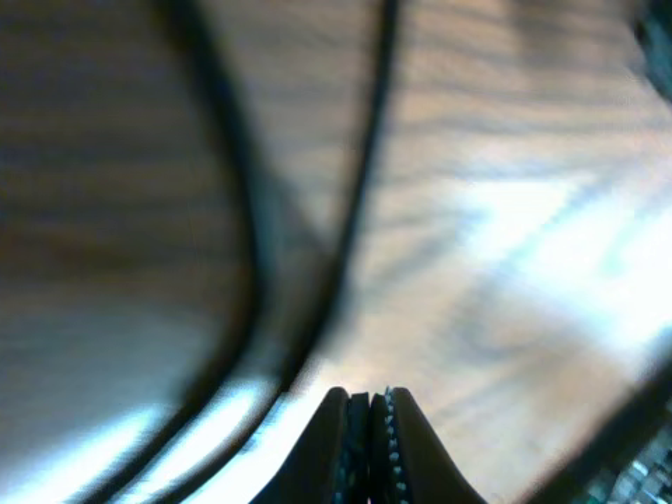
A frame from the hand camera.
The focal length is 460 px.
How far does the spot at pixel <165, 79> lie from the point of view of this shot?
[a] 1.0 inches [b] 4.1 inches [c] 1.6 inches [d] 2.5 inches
d
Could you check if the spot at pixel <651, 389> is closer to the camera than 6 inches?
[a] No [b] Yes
a
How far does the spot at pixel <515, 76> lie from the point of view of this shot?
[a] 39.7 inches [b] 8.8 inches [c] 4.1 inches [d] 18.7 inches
c
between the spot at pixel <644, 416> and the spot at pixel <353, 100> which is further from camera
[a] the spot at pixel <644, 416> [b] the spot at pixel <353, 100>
a
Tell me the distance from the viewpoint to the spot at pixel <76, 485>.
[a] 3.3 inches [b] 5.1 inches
a
